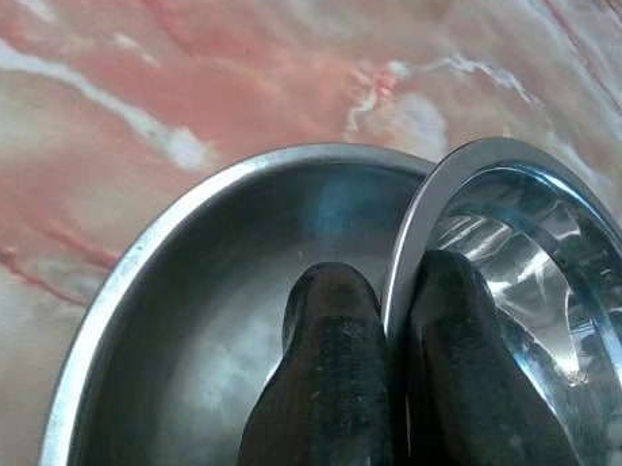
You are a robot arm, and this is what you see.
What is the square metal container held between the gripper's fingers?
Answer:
It's round, not square: a metal bowl
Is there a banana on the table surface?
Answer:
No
please estimate depth for the point at x=107, y=366
Report lengths in cm. Reply in plain English.
Answer:
The z-distance from the camera to the point at x=107, y=366 is 11.0 centimeters.
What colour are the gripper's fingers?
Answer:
Black
Find the depth of the wider bowl located at x=166, y=343. Report lengths in cm. Reply in plain English.
Answer:
From where the picture was taken, the wider bowl located at x=166, y=343 is about 12.9 centimeters away.
